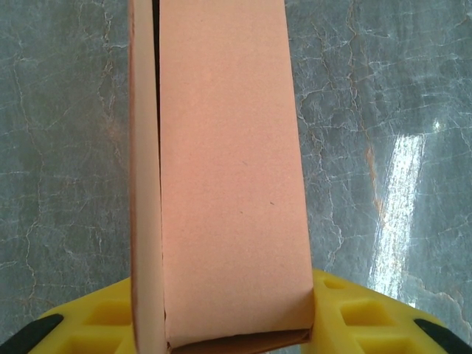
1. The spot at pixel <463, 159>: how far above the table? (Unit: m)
It's 0.000 meters up.
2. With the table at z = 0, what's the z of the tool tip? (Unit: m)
I'd estimate 0.085 meters.
